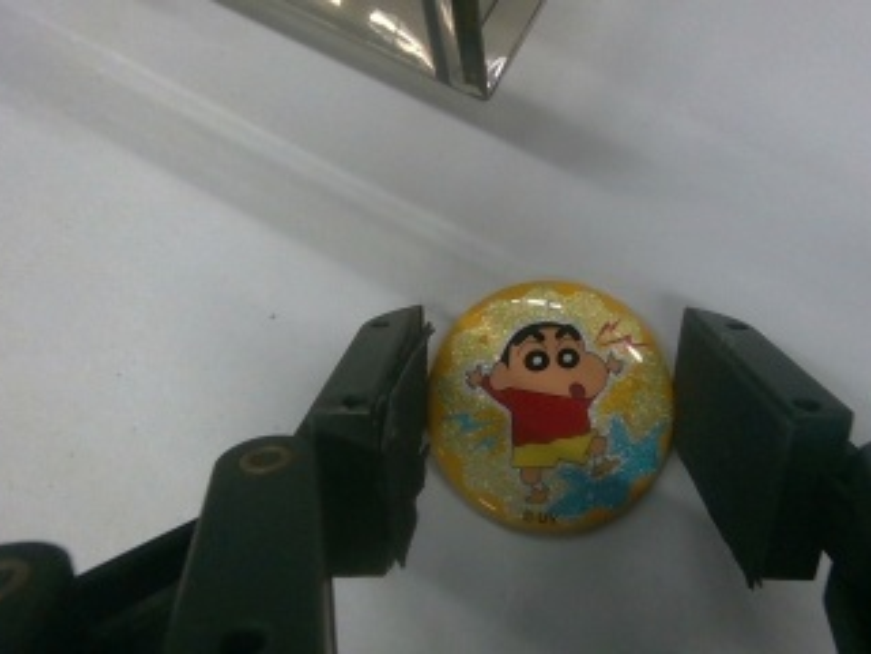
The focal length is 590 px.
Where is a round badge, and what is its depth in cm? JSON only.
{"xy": [551, 388], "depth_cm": 8.9}
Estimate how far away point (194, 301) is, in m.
0.115
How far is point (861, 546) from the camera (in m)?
0.063
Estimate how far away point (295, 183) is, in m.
0.120
